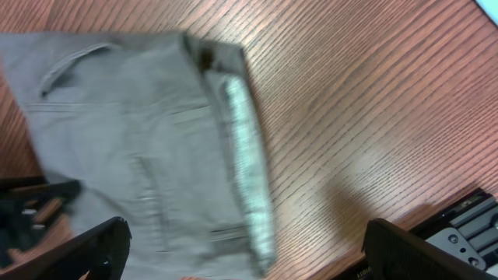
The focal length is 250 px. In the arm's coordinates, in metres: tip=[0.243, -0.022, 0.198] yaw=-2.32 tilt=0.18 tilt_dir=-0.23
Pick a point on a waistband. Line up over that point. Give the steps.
Waistband: at (245, 164)
Going straight down, the gripper lands at: (263, 120)
Gap right in the image: about -0.020 m
Gap up in the image: about -0.049 m
Image right, in the arm's axes = (cos(yaw), sin(yaw)) = (cos(-2.32), sin(-2.32)) = (-0.681, -0.732)
Image up, in the arm's axes = (-sin(yaw), cos(yaw)) = (0.732, -0.681)
Move = gap right * image right + gap up * image up = -0.020 * (-0.681, -0.732) + (-0.049) * (0.732, -0.681) = (-0.022, 0.048) m
New position = tip + move = (0.243, -0.022) + (-0.022, 0.048) = (0.221, 0.026) m
Distance to move = sqrt((-0.022)^2 + 0.048^2) = 0.053 m
Lined up before the move (within 0.02 m)? 0.053 >= 0.02, so no
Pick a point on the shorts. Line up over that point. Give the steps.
Shorts: at (141, 140)
Going straight down, the gripper lands at: (263, 120)
Gap right in the image: about -0.146 m
Gap up in the image: about -0.024 m
Image right, in the arm's axes = (cos(yaw), sin(yaw)) = (cos(-2.32), sin(-2.32)) = (-0.681, -0.732)
Image up, in the arm's axes = (-sin(yaw), cos(yaw)) = (0.732, -0.681)
Move = gap right * image right + gap up * image up = -0.146 * (-0.681, -0.732) + (-0.024) * (0.732, -0.681) = (0.082, 0.123) m
New position = tip + move = (0.243, -0.022) + (0.082, 0.123) = (0.325, 0.101) m
Distance to move = sqrt(0.082^2 + 0.123^2) = 0.148 m
Lined up before the move (within 0.02 m)? 0.148 >= 0.02, so no
